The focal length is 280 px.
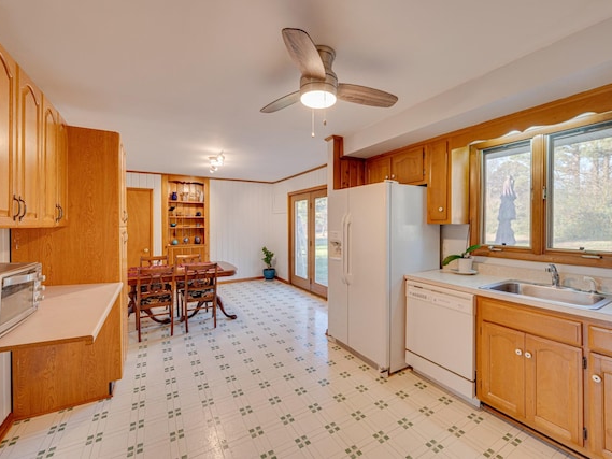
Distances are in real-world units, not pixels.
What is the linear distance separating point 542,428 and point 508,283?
979 mm

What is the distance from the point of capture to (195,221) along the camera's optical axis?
19.9ft

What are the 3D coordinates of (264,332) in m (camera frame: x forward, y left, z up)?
(3.50, 0.53, -1.31)

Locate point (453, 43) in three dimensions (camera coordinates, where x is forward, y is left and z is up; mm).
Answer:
(1584, -859, 1083)

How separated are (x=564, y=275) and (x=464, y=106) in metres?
1.47

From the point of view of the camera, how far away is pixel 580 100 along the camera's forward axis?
1.74 m

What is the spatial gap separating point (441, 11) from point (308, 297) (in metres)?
4.46

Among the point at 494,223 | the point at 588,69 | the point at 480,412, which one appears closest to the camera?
the point at 588,69

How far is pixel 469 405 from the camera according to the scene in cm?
208

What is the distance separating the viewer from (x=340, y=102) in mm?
2362

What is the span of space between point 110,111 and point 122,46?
1.15 metres

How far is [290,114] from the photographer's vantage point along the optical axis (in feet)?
8.49

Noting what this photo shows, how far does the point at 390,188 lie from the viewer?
246 cm

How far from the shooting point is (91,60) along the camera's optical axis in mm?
1781

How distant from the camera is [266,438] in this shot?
1.81 metres

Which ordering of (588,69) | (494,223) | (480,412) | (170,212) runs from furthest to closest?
1. (170,212)
2. (494,223)
3. (480,412)
4. (588,69)

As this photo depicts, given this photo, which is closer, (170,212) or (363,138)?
(363,138)

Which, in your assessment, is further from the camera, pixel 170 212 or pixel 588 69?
pixel 170 212

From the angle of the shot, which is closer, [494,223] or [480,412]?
[480,412]

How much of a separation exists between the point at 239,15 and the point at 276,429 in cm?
249

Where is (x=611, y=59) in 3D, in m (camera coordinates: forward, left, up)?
(1.39, -1.58, 0.88)

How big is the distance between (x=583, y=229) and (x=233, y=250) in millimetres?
5697

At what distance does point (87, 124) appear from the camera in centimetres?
288
